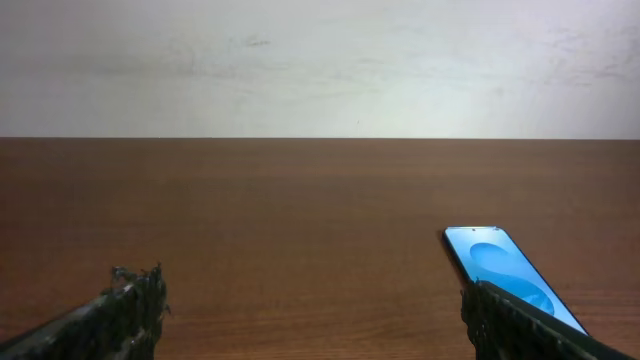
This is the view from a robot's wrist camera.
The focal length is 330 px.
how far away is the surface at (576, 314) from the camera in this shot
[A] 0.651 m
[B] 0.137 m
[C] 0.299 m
C

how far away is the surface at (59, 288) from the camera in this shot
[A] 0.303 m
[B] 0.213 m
A

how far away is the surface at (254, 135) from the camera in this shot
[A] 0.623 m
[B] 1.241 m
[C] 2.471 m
A

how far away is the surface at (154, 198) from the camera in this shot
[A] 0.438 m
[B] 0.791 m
A

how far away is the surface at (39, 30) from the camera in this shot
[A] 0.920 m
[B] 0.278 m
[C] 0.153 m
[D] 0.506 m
D

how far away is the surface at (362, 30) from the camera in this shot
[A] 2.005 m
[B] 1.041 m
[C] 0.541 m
C

